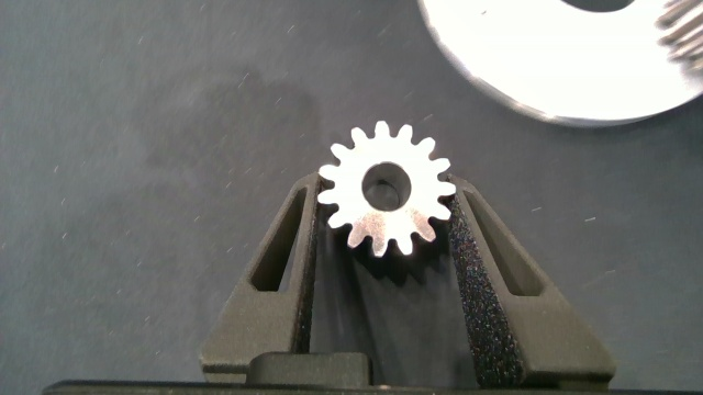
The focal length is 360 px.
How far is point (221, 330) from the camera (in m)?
0.068
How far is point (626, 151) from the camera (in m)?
0.141
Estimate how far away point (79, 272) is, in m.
0.127
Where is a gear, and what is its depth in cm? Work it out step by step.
Location: (387, 165)
Edge pixels: (334, 227), (429, 158)
Span in the image = sqrt((429 - 334)**2 + (227 - 158)**2) = 117 px
True span ~ 3.7 cm
Distance from the camera = focal length * true span / span in the image = 360 * 3.7 / 117 = 11.4 cm
